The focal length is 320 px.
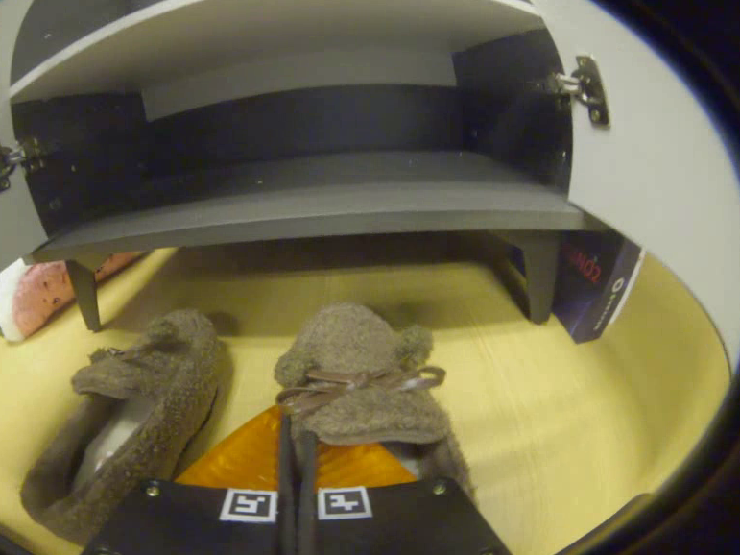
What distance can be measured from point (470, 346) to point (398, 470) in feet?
0.548

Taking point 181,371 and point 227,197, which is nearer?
point 181,371

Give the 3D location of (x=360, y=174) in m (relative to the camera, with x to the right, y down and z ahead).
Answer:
(-0.005, -0.102, 0.257)

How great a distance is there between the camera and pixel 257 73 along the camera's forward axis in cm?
32.6

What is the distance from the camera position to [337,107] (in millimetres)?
368

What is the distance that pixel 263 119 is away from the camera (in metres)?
0.364

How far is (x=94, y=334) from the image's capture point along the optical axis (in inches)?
8.80

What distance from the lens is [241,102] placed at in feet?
1.132

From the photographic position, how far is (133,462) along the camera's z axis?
82mm

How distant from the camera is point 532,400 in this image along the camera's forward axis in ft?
0.615

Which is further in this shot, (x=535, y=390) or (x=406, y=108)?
(x=406, y=108)

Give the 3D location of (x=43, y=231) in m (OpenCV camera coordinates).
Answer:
(-0.284, -0.051, 0.154)

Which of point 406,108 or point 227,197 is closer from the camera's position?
point 227,197

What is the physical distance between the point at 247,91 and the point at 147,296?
0.347m

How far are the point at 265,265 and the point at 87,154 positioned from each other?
0.912 feet

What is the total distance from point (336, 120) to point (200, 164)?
21.6cm

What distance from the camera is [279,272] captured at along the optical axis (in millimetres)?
330
